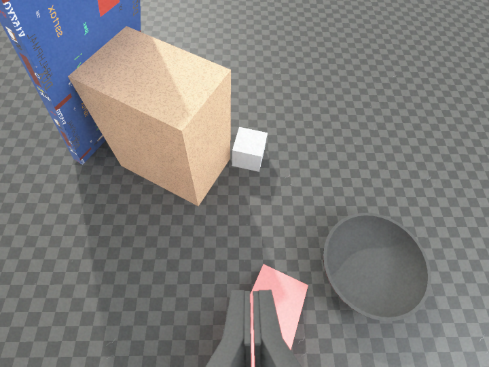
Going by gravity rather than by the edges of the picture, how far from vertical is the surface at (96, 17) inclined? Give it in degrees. 16
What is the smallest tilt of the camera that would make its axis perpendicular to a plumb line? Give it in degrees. 62
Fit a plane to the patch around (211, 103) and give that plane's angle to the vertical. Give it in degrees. 0
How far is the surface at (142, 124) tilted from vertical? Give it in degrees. 0
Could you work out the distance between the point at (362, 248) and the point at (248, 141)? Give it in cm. 16.3
